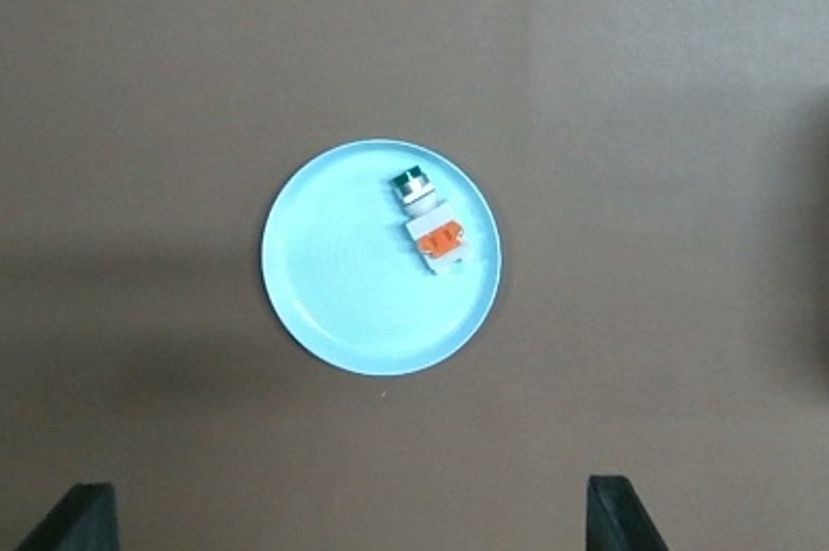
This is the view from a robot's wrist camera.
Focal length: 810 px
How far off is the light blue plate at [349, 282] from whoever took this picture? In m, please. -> 0.629m
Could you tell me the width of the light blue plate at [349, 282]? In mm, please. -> 184mm
